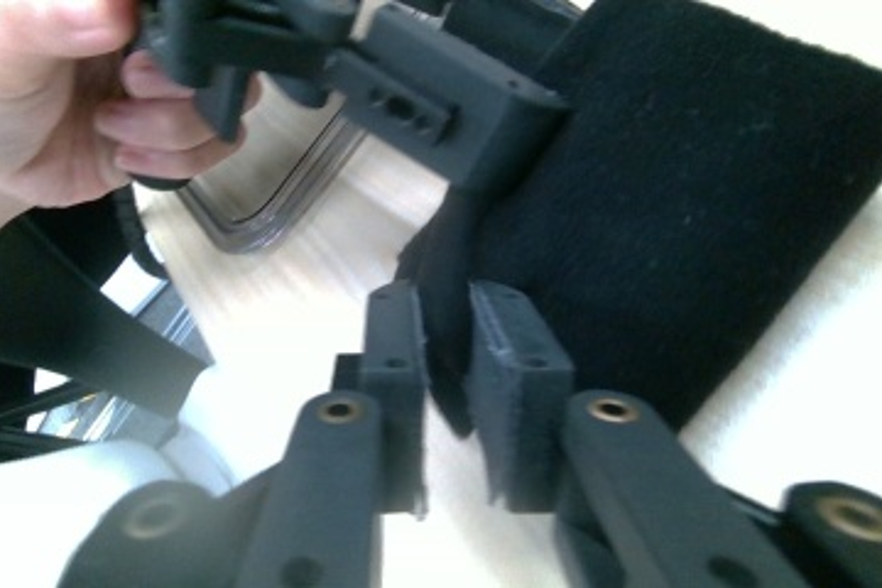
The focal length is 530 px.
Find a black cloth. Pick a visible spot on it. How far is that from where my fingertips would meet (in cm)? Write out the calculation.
Where the fingertips would meet: pixel (437, 323), depth ≈ 11.2 cm
Black cloth: pixel (733, 138), depth ≈ 10.5 cm
Forward = object depth − fingertip depth = 10.5 − 11.2 = -0.7 cm
Right of the fingertips ≈ 5.8 cm
Down from the fingertips ≈ -3.7 cm
Distance = √(forward² + right² + down²) = √((-0.7)² + 5.8² + (-3.7)²) = 6.9 cm
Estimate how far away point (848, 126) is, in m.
0.099
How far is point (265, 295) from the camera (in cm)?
19.7
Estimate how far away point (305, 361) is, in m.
0.173
